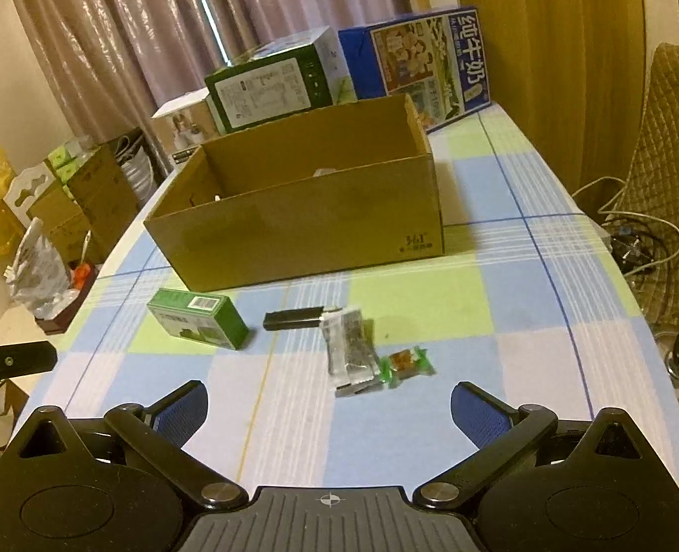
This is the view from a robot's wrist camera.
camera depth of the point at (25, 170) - 46.4 in
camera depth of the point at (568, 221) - 16.0 in
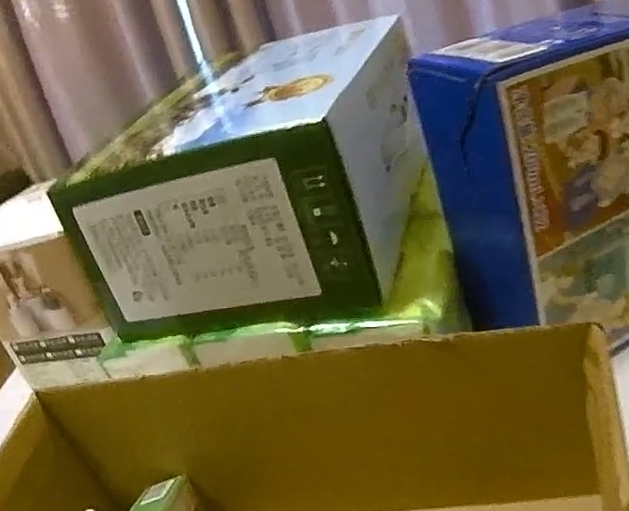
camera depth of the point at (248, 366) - 13.6 in
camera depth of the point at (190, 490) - 16.1 in
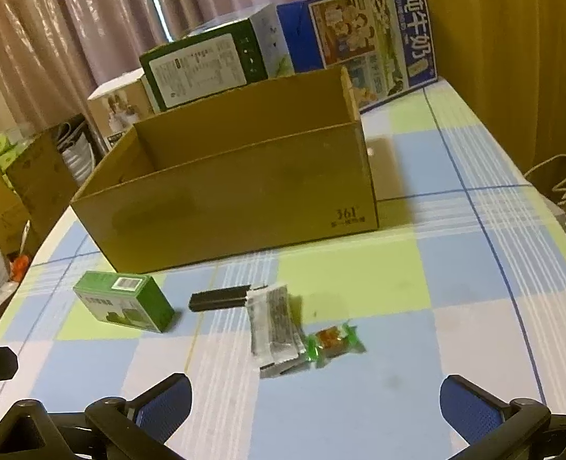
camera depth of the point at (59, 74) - 61.3 in
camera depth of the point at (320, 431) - 9.9 in
